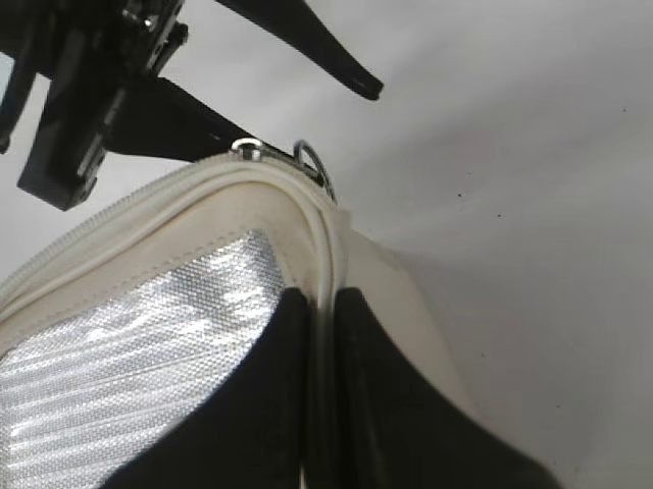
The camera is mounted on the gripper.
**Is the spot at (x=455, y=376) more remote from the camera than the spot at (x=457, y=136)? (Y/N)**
N

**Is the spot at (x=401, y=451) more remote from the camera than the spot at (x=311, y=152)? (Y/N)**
N

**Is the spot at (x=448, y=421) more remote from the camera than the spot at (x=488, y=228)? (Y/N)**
N

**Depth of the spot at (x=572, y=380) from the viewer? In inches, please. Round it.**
8 in

